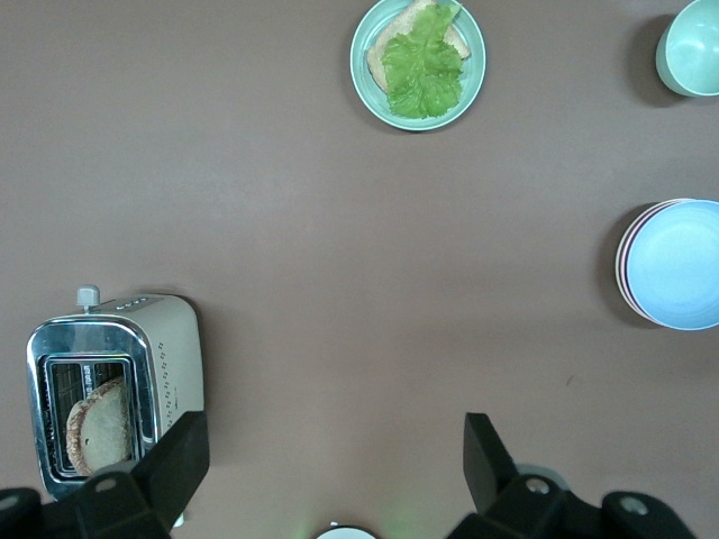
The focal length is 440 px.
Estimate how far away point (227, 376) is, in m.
0.709
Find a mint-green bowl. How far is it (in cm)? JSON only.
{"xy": [691, 45], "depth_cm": 64.5}
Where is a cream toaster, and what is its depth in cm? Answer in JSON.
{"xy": [172, 353], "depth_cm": 59.0}
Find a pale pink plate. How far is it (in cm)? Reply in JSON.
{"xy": [621, 257], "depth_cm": 66.4}
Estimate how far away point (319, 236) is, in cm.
68.3
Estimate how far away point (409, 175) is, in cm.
67.4
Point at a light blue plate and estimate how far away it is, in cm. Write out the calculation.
Position in the image: (680, 263)
Edges: (672, 206), (672, 327)
Size in pixels = 327 - 206 = 121 px
Physical size ≈ 18.9 cm
Depth = focal length · physical size / size in pixels = 440 · 18.9 / 121 = 68.7 cm
